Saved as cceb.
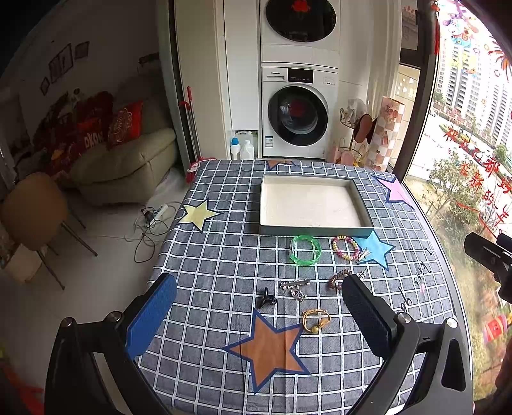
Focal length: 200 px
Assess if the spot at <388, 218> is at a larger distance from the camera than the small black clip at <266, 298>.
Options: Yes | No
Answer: Yes
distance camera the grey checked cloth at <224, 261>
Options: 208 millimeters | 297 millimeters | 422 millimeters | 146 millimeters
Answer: 422 millimeters
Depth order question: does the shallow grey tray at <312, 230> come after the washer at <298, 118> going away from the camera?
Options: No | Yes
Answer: No
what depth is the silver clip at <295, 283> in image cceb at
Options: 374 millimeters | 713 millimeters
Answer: 374 millimeters
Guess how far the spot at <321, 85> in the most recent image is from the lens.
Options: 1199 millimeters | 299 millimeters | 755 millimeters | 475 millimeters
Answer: 1199 millimeters
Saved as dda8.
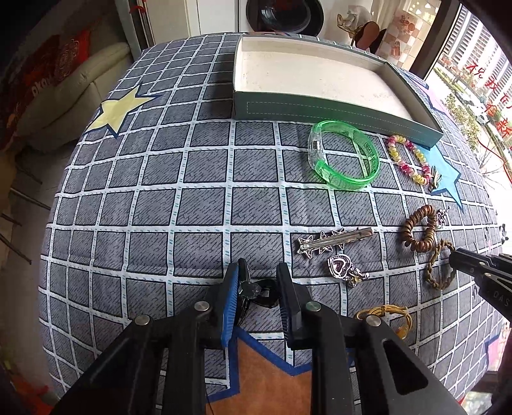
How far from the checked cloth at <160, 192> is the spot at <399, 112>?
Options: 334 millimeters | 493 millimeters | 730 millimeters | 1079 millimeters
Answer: 334 millimeters
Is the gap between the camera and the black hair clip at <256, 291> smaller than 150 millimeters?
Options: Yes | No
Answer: Yes
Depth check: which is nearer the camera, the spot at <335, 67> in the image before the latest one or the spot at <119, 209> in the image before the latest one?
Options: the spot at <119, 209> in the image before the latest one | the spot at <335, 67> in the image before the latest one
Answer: the spot at <335, 67> in the image before the latest one
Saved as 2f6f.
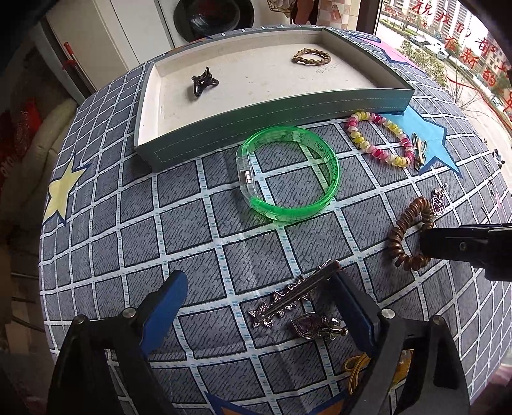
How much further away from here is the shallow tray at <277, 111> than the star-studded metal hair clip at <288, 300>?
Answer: 25 millimeters
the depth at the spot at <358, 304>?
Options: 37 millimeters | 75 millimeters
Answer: 75 millimeters
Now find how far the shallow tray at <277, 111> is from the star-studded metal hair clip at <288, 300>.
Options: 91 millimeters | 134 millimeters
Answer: 134 millimeters
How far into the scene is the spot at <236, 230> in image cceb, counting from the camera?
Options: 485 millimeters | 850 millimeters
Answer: 485 millimeters
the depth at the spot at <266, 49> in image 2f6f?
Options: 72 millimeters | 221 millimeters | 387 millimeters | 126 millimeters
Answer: 221 millimeters
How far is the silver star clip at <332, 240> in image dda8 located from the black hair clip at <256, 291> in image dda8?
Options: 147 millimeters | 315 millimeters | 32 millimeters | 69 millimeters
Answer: 69 millimeters
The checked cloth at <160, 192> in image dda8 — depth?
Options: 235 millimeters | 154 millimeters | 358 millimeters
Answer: 154 millimeters
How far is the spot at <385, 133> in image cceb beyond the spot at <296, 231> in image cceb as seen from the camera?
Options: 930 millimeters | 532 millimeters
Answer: 532 millimeters
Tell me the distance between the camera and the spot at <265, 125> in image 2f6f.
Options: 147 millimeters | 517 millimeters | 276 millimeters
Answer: 147 millimeters
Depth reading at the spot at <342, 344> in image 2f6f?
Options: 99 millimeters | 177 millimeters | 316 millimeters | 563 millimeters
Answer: 99 millimeters
